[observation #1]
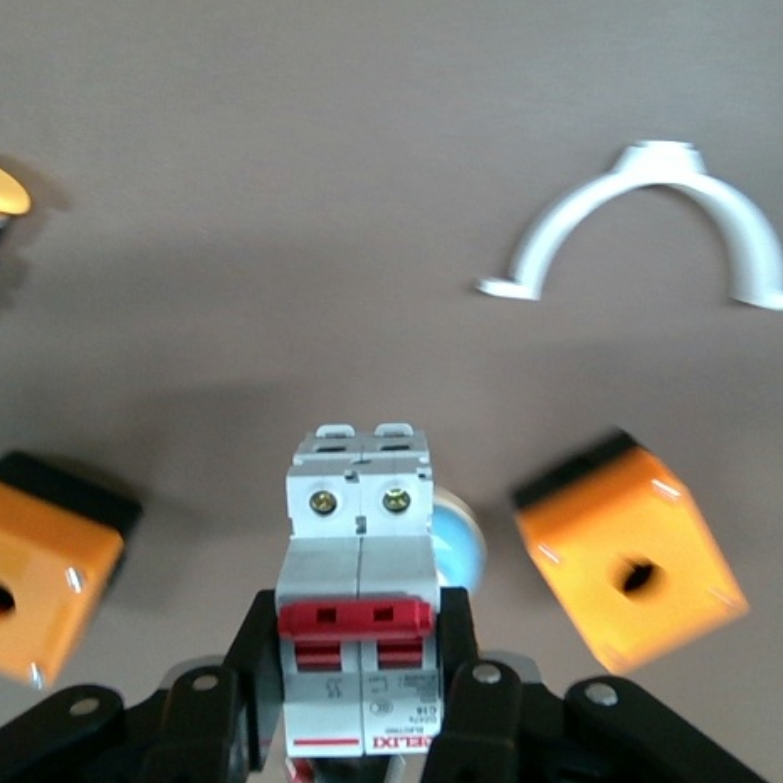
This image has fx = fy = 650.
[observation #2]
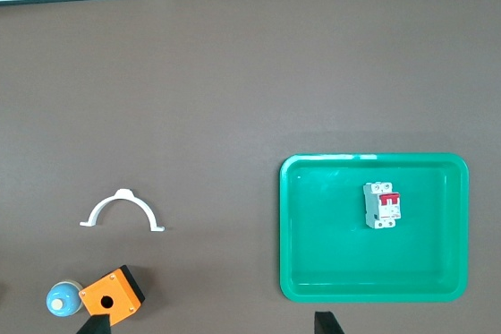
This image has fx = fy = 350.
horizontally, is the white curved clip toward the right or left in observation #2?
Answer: left
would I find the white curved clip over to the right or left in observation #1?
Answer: right
